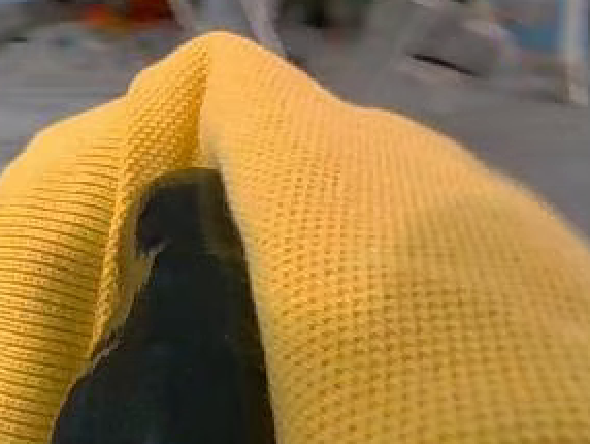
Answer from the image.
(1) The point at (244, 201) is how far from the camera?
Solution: around 0.075 m
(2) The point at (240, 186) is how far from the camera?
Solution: around 0.078 m
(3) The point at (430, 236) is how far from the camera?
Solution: around 0.067 m
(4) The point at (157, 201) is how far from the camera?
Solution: around 0.085 m
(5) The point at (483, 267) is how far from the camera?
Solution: around 0.066 m
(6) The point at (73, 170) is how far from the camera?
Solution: around 0.097 m
